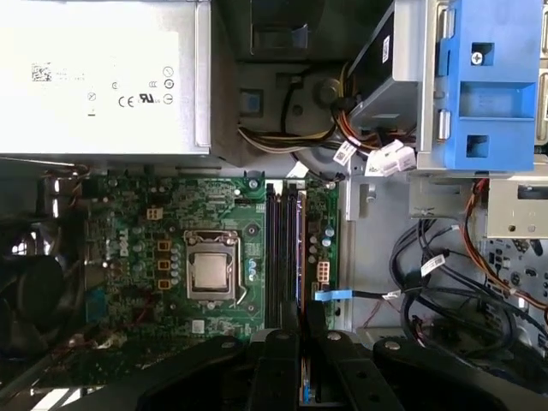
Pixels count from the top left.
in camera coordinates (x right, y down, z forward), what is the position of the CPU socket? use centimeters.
(-5.7, 6.5, 31.8)
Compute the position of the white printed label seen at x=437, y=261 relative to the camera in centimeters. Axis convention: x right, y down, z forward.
(14.3, 4.6, 29.5)
